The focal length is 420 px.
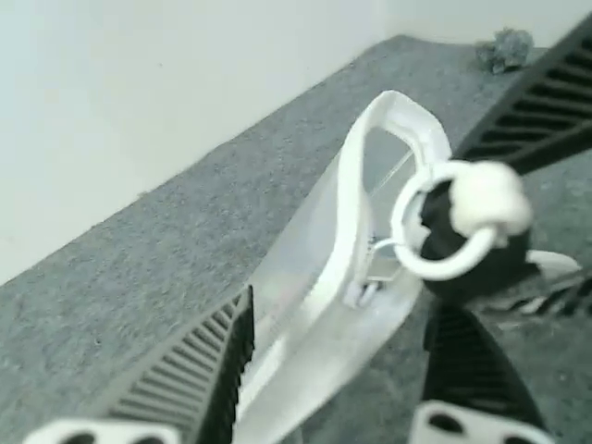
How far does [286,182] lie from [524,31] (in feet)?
1.091

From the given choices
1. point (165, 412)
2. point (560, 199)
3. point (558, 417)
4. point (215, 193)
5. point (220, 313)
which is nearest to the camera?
point (165, 412)

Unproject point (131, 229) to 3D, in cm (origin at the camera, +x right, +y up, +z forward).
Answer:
(-16.2, -0.4, 41.7)

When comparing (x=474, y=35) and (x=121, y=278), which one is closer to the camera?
(x=121, y=278)

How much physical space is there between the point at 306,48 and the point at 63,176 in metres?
0.345

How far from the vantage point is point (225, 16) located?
1.595 ft

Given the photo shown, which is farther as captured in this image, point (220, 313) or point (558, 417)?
point (558, 417)

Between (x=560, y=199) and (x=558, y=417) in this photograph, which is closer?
(x=558, y=417)

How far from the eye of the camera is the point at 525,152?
0.082 meters

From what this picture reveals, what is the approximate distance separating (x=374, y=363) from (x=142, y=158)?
32.7 cm

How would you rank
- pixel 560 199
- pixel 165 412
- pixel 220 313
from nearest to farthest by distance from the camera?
pixel 165 412, pixel 220 313, pixel 560 199

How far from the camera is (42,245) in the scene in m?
0.408

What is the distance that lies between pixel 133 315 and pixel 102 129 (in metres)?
0.201

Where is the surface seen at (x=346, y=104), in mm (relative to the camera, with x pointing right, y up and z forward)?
(60, 139, 479)

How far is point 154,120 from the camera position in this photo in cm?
45.6

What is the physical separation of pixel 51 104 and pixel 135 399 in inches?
15.72

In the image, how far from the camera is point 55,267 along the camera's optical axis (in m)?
0.406

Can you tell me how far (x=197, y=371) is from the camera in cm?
9.0

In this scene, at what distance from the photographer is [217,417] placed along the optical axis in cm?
8.7

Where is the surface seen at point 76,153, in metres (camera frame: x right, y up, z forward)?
(-0.212, 0.071, 0.408)

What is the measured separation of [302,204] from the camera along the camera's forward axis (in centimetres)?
37.3

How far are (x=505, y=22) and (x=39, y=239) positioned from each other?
22.54 inches

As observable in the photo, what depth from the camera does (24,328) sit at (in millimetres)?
356
